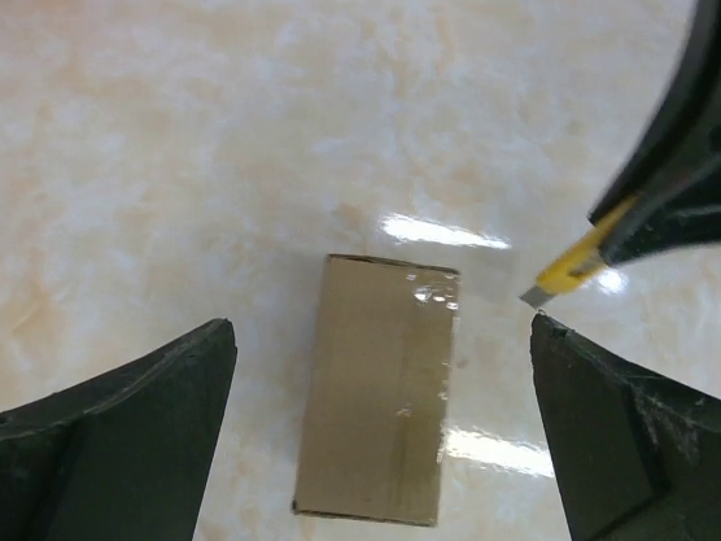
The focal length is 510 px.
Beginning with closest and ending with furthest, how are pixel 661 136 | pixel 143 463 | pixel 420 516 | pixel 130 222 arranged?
pixel 143 463
pixel 661 136
pixel 420 516
pixel 130 222

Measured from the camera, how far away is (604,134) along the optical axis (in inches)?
14.01

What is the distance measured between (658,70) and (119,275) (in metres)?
0.407

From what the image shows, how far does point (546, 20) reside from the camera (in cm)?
37.2

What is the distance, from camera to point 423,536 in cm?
30.2

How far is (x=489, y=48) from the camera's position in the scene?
1.199 ft

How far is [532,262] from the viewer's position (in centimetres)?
33.6

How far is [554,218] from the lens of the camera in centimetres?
34.3

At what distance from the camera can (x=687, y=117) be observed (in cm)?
16.7

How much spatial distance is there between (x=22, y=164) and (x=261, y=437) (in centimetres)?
23.8

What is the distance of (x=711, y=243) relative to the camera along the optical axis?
7.64 inches

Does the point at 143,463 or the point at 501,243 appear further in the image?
the point at 501,243

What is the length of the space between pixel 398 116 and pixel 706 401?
0.987 ft

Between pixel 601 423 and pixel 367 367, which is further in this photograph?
pixel 367 367

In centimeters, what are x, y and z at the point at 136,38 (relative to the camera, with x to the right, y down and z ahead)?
(-15.8, -16.4, 35.7)

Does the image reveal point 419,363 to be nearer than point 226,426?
Yes

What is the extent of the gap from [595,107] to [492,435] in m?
0.243

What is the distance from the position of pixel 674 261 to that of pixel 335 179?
240mm

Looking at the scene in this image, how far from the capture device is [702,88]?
0.523ft

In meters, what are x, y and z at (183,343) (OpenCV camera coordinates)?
(-0.042, 0.017, 0.122)

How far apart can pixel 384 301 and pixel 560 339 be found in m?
0.110

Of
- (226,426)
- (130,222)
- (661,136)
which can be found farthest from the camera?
(130,222)

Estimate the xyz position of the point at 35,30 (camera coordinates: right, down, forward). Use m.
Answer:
(-0.227, -0.168, 0.356)
